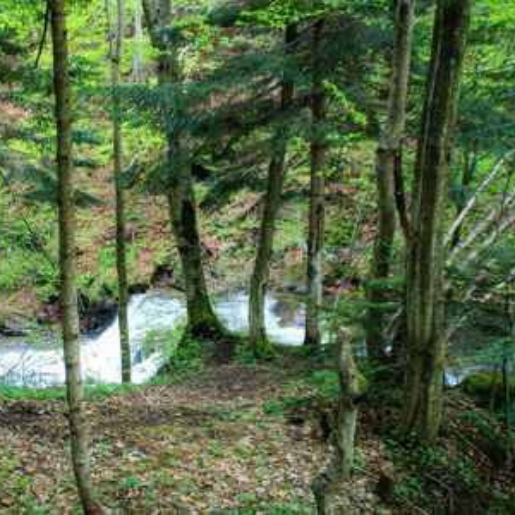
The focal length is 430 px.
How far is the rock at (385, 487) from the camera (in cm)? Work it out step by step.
Edges: (385, 473), (385, 503)
True size ≈ 27.0 cm
Size in the image = 503 − 473 = 30 px
Depth = focal length × true size / size in the image = 430 × 27.0 / 30 = 387.0 cm
